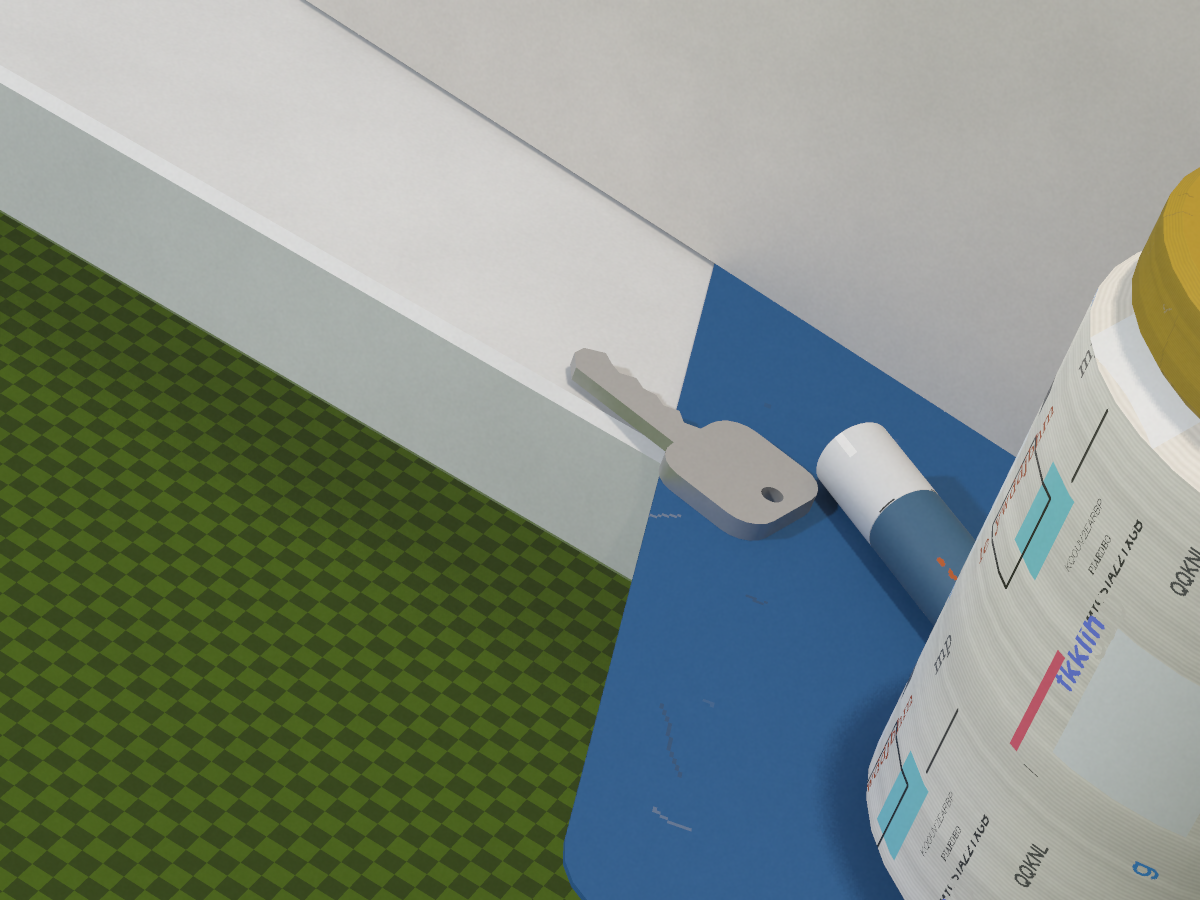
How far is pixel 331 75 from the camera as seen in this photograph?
64.7 cm

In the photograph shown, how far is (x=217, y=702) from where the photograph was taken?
4.998 feet

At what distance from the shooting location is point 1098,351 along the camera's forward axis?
1.521 feet

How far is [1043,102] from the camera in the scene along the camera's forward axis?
584 mm

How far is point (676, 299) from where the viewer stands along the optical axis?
2.043ft

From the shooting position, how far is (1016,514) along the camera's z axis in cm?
48.0

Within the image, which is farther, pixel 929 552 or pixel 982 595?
pixel 929 552

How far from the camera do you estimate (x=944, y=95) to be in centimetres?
59.4

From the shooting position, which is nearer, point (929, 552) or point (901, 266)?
point (929, 552)

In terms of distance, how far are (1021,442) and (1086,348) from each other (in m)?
0.146

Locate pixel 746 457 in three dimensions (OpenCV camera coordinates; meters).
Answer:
(0.025, 0.001, 0.582)

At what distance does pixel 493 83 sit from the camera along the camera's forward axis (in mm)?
647

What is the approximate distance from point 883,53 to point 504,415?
0.092 meters

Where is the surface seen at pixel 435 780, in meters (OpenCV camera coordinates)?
(-0.074, 0.148, 1.527)

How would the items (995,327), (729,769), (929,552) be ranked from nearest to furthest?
(729,769) < (929,552) < (995,327)

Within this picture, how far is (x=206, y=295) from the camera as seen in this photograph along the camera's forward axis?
0.614 metres

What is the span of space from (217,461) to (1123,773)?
3.996 feet

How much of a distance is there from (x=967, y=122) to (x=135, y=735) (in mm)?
954

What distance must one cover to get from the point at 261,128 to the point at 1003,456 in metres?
0.148

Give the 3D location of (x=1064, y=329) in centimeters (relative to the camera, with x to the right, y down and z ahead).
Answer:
(8.2, -2.1, 59.9)

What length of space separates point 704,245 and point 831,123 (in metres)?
0.039

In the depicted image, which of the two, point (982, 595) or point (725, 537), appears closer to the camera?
point (982, 595)

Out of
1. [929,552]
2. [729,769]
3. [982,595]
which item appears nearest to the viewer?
[982,595]
